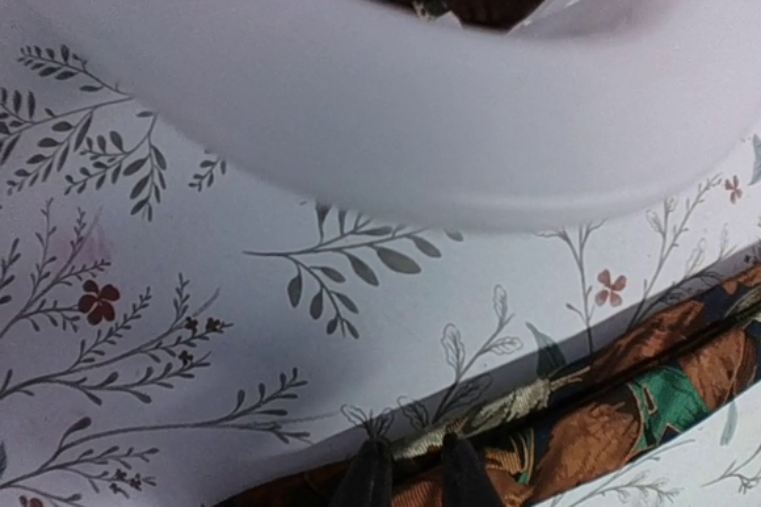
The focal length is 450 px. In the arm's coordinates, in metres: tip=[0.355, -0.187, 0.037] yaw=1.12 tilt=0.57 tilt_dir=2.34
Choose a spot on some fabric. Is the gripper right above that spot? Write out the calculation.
Fabric: at (608, 407)
Going straight down, the gripper lands at: (393, 412)
Offset right in the image ≈ 0.067 m
Offset up in the image ≈ -0.003 m
Image right, in the arm's axes = (cos(yaw), sin(yaw)) = (cos(1.12), sin(1.12)) = (0.436, 0.900)
Image up, in the arm's axes = (-sin(yaw), cos(yaw)) = (-0.900, 0.436)
Move = offset right × image right + offset up × image up = 0.067 × (0.436, 0.900) + (-0.003) × (-0.900, 0.436) = (0.032, 0.059) m
Target = tip + move = (0.355, -0.187) + (0.032, 0.059) = (0.387, -0.128) m
Distance to move = √(0.032² + 0.059²) = 0.067 m
Lined up (within 0.02 m)? 0.067 ≥ 0.02, so no
